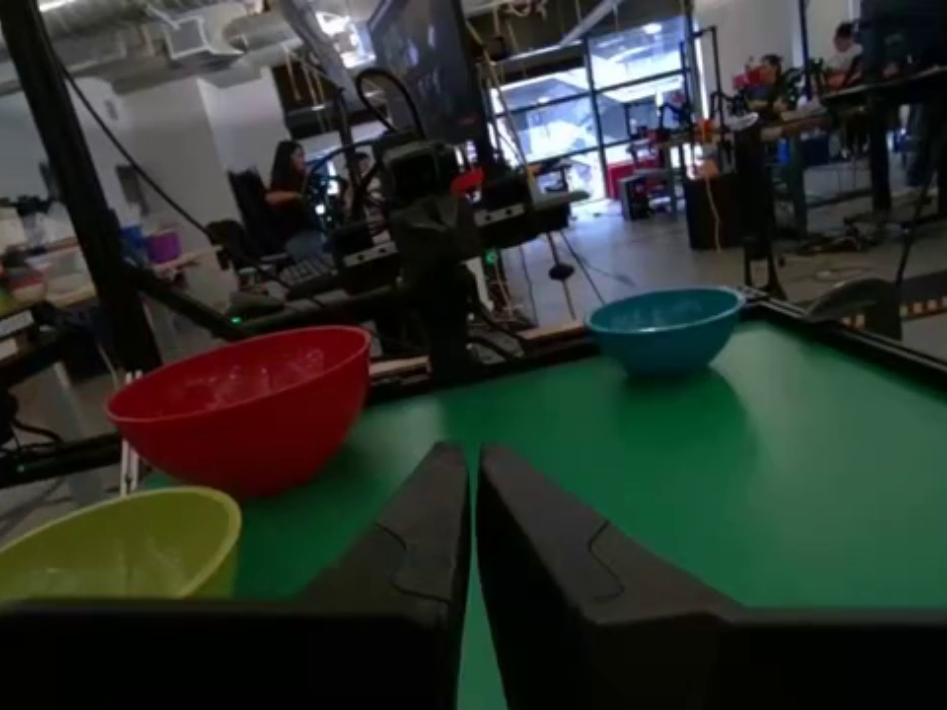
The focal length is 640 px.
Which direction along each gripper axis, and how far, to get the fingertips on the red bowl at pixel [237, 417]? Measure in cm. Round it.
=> Left: 15 centimetres, down: 17 centimetres and forward: 36 centimetres.
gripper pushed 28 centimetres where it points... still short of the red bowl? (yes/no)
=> Yes.
